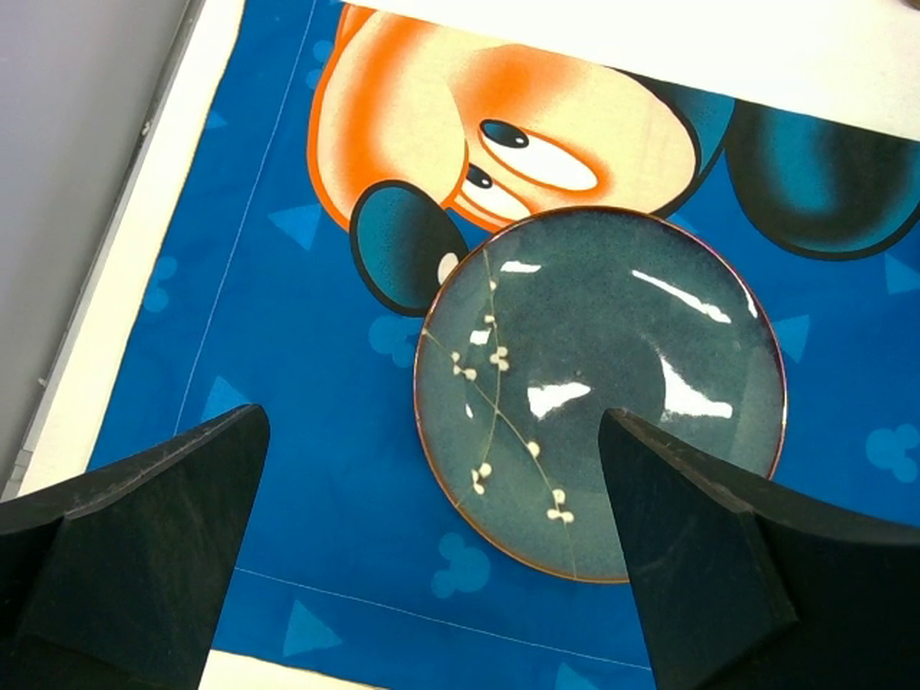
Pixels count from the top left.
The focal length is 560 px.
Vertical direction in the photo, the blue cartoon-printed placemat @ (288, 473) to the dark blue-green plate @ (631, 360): up.
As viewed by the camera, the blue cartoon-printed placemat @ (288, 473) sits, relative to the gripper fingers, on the left.
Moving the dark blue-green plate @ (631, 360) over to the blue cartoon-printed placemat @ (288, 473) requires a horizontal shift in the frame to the left.
